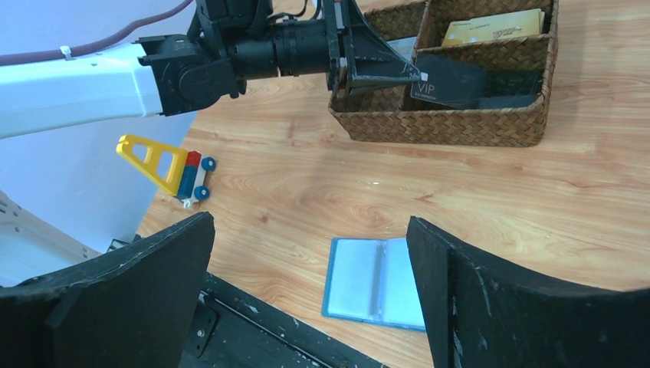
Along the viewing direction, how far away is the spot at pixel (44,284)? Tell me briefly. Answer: 71 millimeters from the camera.
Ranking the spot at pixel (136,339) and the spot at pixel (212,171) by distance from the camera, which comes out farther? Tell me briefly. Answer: The spot at pixel (212,171) sits farther back.
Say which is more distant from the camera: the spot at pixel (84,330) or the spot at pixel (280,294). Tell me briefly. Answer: That would be the spot at pixel (280,294).
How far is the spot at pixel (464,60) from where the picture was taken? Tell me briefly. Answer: That's 415 millimeters.
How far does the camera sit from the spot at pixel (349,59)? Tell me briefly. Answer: Somewhere near 341 millimeters.
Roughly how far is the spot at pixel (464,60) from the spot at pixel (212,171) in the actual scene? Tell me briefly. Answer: Estimated: 496 millimeters.
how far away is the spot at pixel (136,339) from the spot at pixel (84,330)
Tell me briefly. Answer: Somewhere around 22 millimeters.
